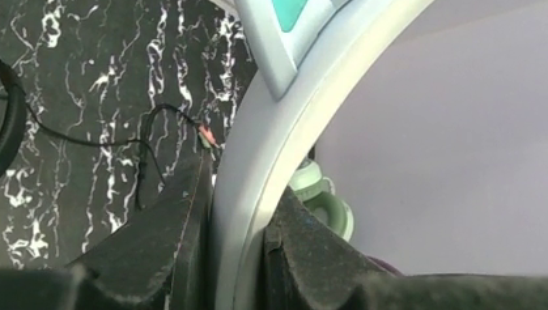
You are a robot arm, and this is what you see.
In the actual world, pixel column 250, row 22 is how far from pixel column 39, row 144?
59 cm.
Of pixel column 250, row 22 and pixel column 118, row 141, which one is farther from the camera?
Pixel column 118, row 141.
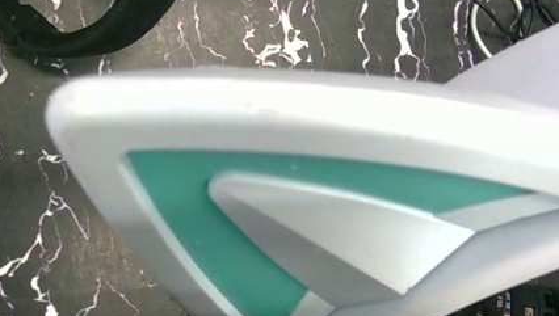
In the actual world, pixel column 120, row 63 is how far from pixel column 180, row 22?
5 cm.
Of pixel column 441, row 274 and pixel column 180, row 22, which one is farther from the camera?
Pixel column 180, row 22.
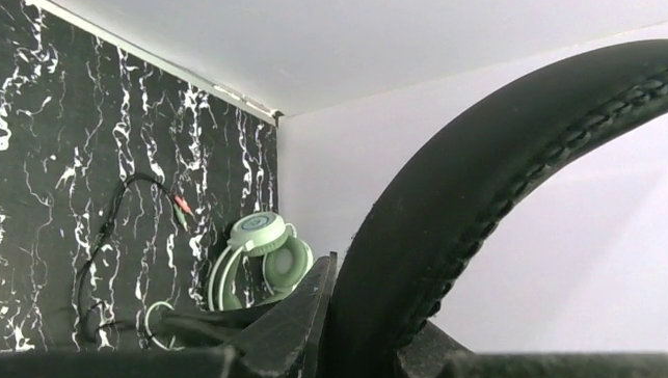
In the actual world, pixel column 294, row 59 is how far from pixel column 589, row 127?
81 cm.
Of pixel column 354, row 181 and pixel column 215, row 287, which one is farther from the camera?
Pixel column 354, row 181.
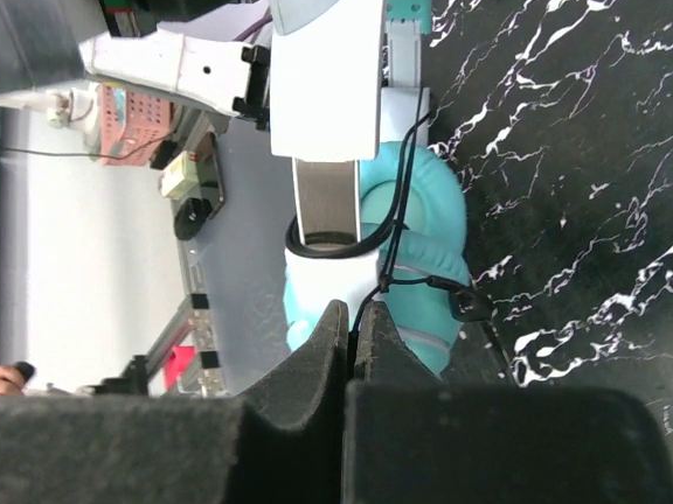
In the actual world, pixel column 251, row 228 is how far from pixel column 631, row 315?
57 cm.
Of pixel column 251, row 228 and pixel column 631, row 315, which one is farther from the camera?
Pixel column 251, row 228.
